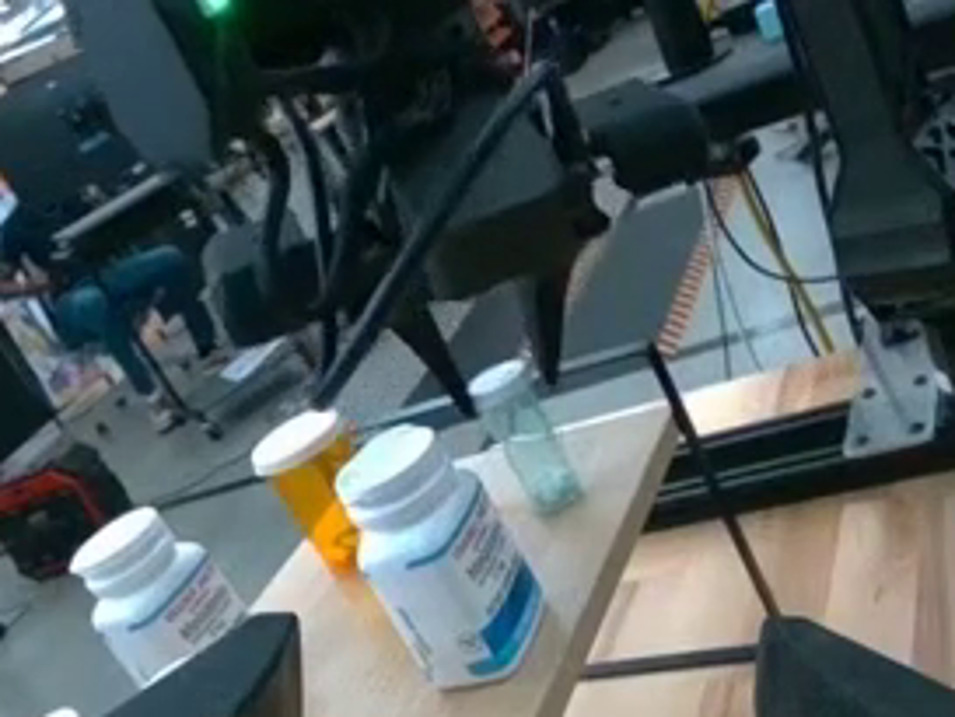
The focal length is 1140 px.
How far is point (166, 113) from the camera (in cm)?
33.1
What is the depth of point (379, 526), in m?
0.37
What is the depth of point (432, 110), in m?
0.37
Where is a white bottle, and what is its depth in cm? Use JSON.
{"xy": [446, 571], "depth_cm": 36.9}
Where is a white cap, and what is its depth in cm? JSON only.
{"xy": [316, 435], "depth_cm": 50.2}
